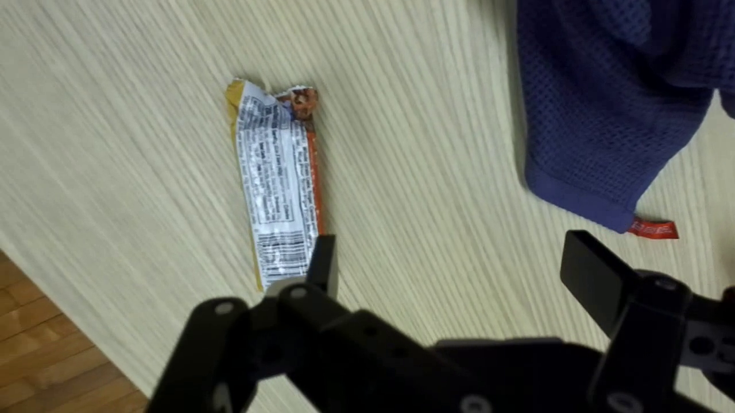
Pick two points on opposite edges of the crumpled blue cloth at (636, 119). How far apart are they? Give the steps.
Physical size ≈ 9.5 cm
Endpoints: (525, 119), (703, 119)
Size in the image = 703 - 525 = 178 px
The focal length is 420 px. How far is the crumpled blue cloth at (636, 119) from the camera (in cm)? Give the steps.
Depth = focal length * physical size / size in the image = 420 * 9.5 / 178 = 22.4 cm
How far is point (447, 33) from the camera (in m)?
0.231
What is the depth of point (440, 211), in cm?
27.1
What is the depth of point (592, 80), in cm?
21.9
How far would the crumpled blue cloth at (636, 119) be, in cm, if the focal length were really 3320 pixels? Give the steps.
Depth = focal length * physical size / size in the image = 3320 * 9.5 / 178 = 177.2 cm
